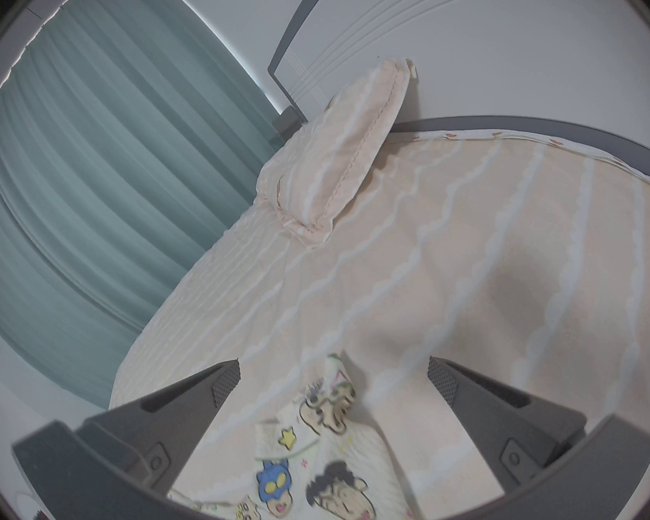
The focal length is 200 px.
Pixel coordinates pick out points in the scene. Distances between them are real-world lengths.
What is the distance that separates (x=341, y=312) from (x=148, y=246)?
1.353m

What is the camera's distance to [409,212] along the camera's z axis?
0.846 ft

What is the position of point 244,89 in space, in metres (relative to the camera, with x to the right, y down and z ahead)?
(-0.489, -1.034, 0.939)

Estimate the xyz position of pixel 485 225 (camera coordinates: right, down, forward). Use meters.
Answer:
(0.170, -0.037, 0.175)

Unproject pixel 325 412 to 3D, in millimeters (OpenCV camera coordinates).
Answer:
(0, 126, 141)

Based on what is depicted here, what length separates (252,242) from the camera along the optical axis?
54.5 centimetres

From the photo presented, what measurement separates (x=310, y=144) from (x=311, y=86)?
1.430ft

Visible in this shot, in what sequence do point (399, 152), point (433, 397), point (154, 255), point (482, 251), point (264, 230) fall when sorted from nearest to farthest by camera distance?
1. point (433, 397)
2. point (482, 251)
3. point (399, 152)
4. point (264, 230)
5. point (154, 255)

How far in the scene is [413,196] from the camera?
27.2 centimetres

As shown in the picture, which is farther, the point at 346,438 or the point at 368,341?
the point at 368,341

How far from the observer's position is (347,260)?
0.885 ft

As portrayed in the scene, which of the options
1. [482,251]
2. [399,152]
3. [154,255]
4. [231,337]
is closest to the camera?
[482,251]

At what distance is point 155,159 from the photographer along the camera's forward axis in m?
0.842

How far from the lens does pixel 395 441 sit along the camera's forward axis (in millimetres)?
111

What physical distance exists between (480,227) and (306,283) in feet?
0.760

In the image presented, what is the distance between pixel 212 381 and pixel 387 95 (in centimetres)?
48.7

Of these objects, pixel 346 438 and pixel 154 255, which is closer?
pixel 346 438

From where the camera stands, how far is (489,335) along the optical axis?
12.1 cm

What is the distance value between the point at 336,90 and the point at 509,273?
67.8 centimetres

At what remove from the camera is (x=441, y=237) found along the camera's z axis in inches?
7.98

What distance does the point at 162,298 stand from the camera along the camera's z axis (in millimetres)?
1139

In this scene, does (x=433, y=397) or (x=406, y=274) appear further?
(x=406, y=274)

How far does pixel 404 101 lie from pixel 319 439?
608 millimetres
